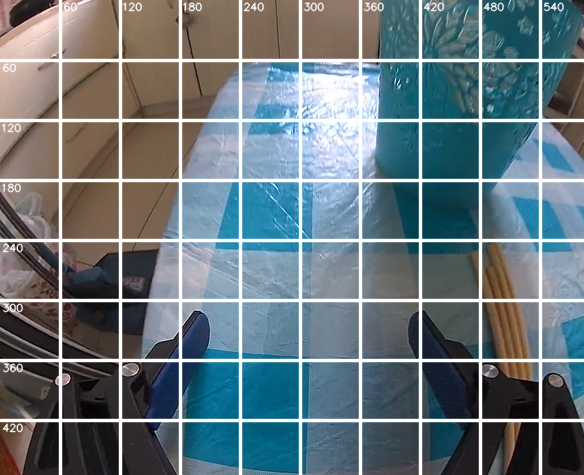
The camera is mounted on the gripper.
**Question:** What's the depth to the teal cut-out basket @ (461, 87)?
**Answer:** 0.092 m

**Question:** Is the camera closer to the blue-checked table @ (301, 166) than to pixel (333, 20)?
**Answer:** yes

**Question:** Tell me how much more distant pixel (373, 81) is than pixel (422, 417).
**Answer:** 0.180 m

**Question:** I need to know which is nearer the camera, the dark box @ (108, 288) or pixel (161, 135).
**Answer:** the dark box @ (108, 288)

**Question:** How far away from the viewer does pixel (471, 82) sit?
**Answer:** 0.087 m

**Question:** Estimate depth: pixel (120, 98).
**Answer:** 0.945 m

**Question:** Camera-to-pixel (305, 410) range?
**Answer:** 0.100 m

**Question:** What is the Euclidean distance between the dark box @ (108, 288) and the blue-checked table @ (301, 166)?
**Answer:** 0.405 m

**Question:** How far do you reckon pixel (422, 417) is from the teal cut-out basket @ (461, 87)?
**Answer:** 0.154 m

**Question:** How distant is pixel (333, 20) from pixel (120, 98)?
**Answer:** 0.981 m

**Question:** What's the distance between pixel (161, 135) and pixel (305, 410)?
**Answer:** 1.223 m

